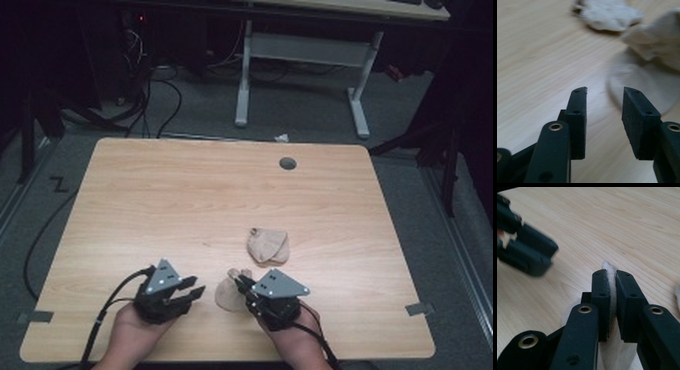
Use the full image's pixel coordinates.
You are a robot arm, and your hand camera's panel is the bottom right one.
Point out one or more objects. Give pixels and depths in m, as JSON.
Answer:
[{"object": "fabric", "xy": [609, 273], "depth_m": 0.101}]

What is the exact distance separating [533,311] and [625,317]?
0.137 meters

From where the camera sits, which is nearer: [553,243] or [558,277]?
[553,243]

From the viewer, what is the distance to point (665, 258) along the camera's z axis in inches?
9.77

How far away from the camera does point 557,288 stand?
20.6 centimetres

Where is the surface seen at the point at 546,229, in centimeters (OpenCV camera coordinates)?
(-7.4, -8.6, 29.5)

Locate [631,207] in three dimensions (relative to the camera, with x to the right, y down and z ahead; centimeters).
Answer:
(9.6, -15.8, 36.2)

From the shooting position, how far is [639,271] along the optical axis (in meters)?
0.229

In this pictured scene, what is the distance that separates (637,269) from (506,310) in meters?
0.172

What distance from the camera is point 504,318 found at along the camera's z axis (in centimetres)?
18.0

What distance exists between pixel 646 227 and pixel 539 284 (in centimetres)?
22.1

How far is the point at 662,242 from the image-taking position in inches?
10.87

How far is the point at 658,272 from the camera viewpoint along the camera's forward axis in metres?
0.228

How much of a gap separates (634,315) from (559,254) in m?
0.196

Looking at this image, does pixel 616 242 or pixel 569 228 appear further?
pixel 569 228

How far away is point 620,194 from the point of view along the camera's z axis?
403mm

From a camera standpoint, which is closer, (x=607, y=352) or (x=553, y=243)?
(x=607, y=352)

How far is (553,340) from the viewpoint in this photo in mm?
62
